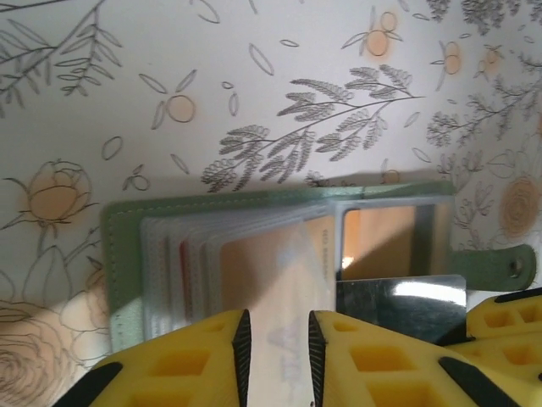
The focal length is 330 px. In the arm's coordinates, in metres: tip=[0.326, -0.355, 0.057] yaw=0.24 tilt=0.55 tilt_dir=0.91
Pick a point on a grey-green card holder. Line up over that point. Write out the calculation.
Grey-green card holder: at (119, 271)
Going straight down, the gripper lands at: (251, 297)
Offset right in the picture ~ -0.041 m
Offset up in the picture ~ 0.010 m
Picture right, in the arm's axes = (cos(yaw), sin(yaw)) = (cos(0.24), sin(0.24)) = (0.971, 0.238)
Picture up, in the arm's axes = (-sin(yaw), cos(yaw)) = (-0.238, 0.971)
Move = offset right * picture right + offset up * picture up = -0.041 * (0.971, 0.238) + 0.010 * (-0.238, 0.971) = (-0.042, 0.000) m
Goal = tip + move = (0.326, -0.355) + (-0.042, 0.000) = (0.284, -0.355) m
Distance to move = sqrt((-0.042)**2 + 0.000**2) = 0.042 m
Lined up already (within 0.02 m)? 0.042 >= 0.02, so no
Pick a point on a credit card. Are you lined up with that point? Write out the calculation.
Credit card: at (398, 297)
Going straight down, the gripper lands at: (251, 297)
Offset right in the picture ~ 0.061 m
Offset up in the picture ~ -0.010 m
Picture right, in the arm's axes = (cos(yaw), sin(yaw)) = (cos(0.24), sin(0.24)) = (0.971, 0.238)
Picture up, in the arm's axes = (-sin(yaw), cos(yaw)) = (-0.238, 0.971)
Move = offset right * picture right + offset up * picture up = 0.061 * (0.971, 0.238) + (-0.010) * (-0.238, 0.971) = (0.062, 0.005) m
Goal = tip + move = (0.326, -0.355) + (0.062, 0.005) = (0.388, -0.350) m
Distance to move = sqrt(0.062**2 + 0.005**2) = 0.062 m
Lined up (within 0.02 m)? 0.062 >= 0.02, so no
